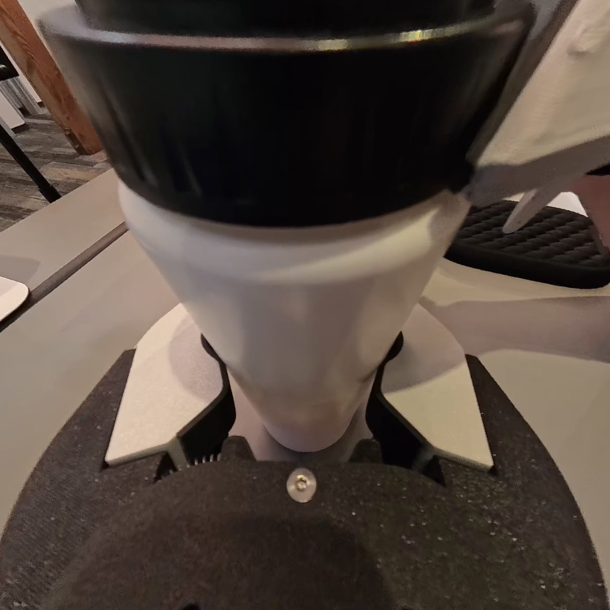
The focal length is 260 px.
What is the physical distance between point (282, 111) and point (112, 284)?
33.8 cm

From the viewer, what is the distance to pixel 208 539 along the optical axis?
0.042 m

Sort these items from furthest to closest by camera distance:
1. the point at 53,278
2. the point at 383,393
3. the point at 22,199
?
the point at 22,199
the point at 53,278
the point at 383,393

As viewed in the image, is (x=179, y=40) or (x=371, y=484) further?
(x=371, y=484)

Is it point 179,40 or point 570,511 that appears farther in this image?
point 570,511

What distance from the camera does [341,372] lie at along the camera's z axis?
0.074 metres

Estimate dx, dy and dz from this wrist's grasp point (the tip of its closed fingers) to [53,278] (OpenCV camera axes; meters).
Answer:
(-0.295, -0.023, 0.156)

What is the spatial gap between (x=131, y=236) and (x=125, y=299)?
0.117 metres

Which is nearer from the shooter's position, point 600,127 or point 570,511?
point 600,127

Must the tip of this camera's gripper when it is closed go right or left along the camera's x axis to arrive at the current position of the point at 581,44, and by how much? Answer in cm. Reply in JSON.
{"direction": "right", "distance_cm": 3.1}

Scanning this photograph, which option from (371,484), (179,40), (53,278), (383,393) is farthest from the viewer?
(53,278)

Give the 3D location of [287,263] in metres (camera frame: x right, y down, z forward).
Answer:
(-0.003, -0.007, 0.042)

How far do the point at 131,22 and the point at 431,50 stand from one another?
0.034 meters

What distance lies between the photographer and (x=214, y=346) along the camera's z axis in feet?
0.248

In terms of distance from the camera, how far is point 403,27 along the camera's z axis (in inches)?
1.14

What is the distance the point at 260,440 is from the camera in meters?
0.186

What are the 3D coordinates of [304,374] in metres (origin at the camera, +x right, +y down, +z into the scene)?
(0.000, 0.019, 0.071)

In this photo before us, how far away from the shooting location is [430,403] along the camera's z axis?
2.76 inches

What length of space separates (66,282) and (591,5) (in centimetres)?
40.6

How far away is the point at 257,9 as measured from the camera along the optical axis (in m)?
0.027

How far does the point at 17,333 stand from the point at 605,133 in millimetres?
393

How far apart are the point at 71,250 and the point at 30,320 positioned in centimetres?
11.3

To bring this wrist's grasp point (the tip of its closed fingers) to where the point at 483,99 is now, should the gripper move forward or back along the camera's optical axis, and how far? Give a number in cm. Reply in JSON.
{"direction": "back", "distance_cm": 10.9}

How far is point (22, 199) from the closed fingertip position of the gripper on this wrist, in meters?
2.817

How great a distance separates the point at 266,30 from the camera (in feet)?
0.093

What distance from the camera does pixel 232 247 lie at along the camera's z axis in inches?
1.66

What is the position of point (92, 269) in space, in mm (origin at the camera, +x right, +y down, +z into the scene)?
(-255, -43, 307)
